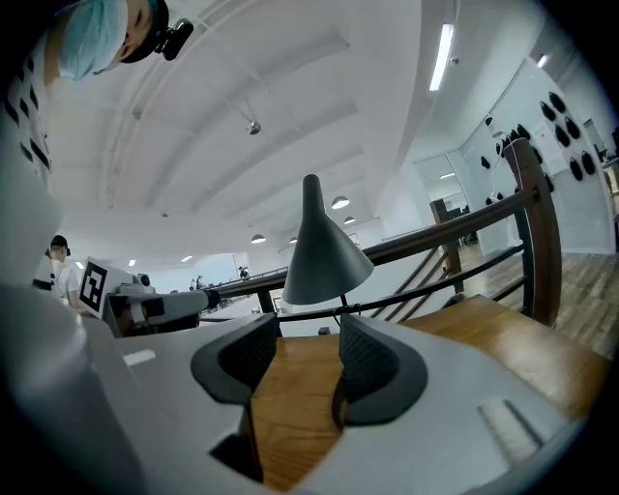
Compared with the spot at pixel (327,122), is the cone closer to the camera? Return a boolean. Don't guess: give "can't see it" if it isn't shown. true
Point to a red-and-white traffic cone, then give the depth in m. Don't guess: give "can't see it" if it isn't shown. can't see it
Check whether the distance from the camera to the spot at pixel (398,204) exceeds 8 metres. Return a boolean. false
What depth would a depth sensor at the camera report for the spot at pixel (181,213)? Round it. I'd say 4.0 metres.
